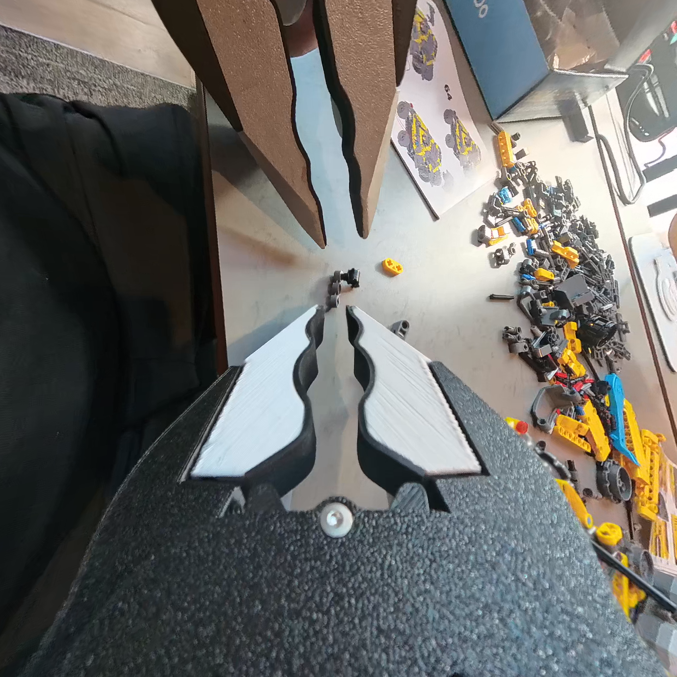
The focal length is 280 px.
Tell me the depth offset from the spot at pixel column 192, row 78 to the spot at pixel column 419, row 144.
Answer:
-62.5 centimeters
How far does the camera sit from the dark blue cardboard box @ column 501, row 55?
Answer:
27.2 centimeters
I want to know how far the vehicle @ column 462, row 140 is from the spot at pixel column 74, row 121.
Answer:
31.8 centimeters
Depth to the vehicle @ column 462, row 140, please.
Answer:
26.6 centimeters
